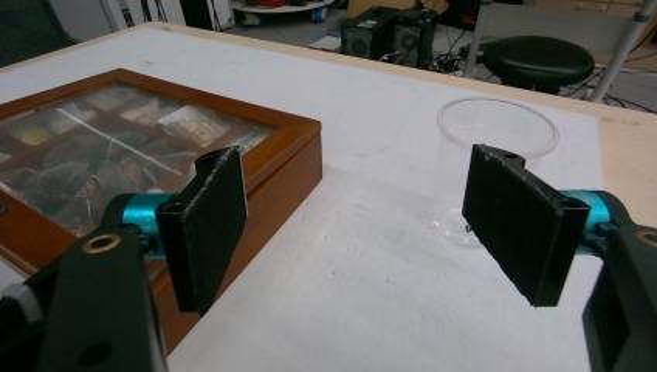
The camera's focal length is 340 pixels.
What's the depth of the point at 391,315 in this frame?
213 millimeters

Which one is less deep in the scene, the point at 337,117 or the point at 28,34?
The point at 337,117

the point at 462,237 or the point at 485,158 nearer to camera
The point at 485,158

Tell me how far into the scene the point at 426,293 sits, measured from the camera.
224 millimeters

